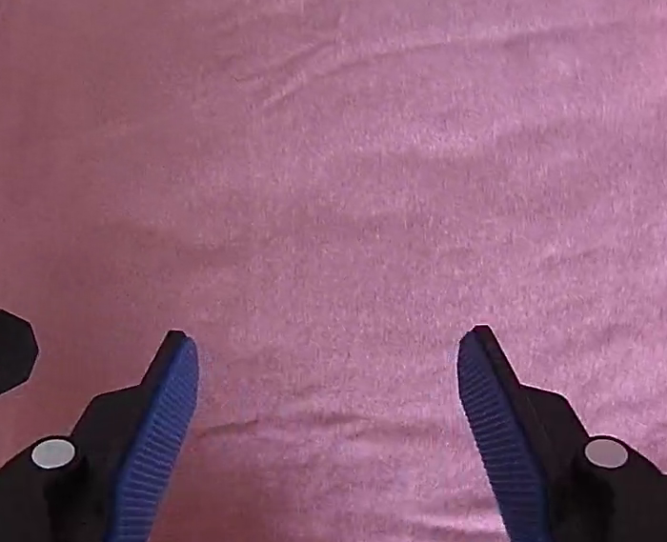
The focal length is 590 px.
(1) Depth of the spot at pixel [360, 486] from the viewer? Round it.
Solution: approx. 33 cm
(2) Depth of the spot at pixel [306, 70] from the viewer? Round it.
Solution: approx. 41 cm
(3) Depth of the spot at pixel [297, 131] from the viewer? Round it.
Solution: approx. 40 cm
